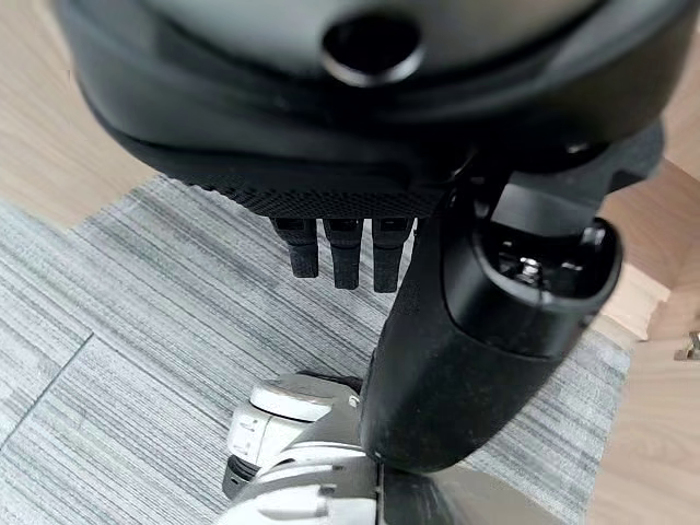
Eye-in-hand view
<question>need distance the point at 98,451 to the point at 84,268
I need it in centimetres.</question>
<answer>28.1 centimetres</answer>
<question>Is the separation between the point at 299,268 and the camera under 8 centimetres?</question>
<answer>No</answer>
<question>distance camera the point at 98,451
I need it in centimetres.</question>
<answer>48.5 centimetres</answer>
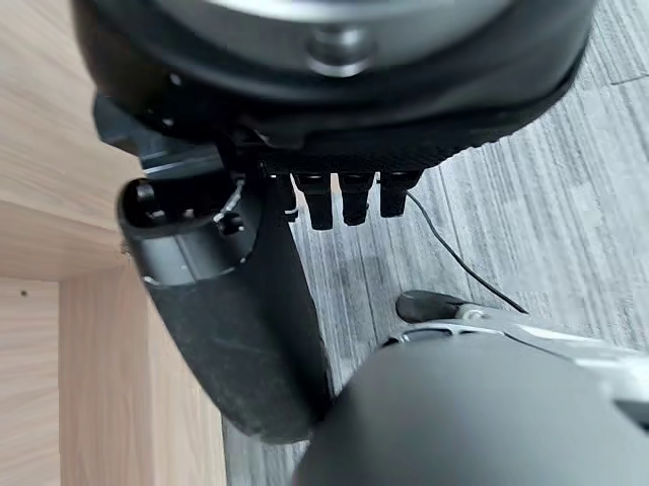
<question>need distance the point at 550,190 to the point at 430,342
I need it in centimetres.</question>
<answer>62.4 centimetres</answer>
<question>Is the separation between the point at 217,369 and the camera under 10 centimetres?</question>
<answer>Yes</answer>
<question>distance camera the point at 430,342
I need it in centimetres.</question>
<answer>8.4 centimetres</answer>
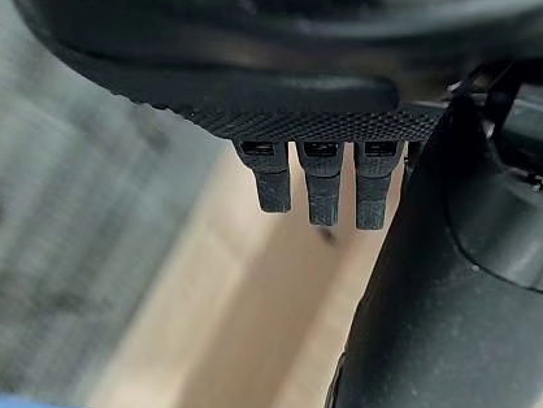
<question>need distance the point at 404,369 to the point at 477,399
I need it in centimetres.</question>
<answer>1.3 centimetres</answer>
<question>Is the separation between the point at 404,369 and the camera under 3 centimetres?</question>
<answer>No</answer>
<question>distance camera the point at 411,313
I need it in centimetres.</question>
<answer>5.9 centimetres</answer>
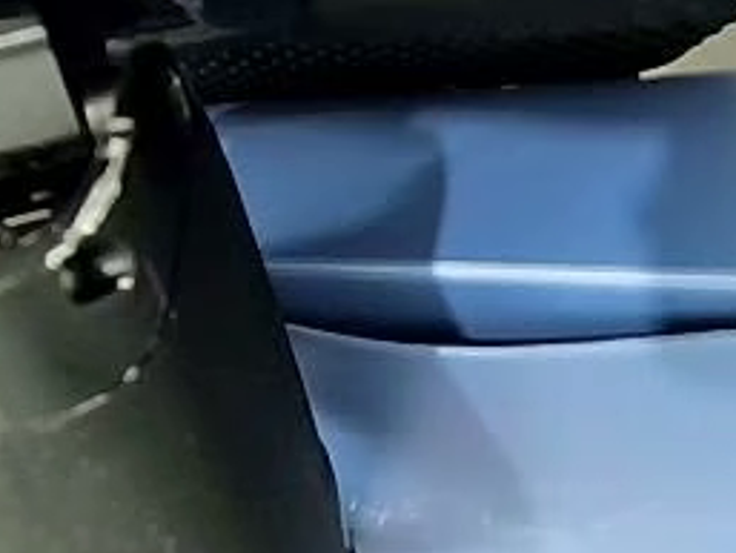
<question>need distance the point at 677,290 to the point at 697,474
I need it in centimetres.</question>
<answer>3.3 centimetres</answer>
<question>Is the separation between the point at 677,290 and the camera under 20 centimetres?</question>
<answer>Yes</answer>
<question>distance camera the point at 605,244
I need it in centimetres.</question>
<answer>9.7 centimetres</answer>
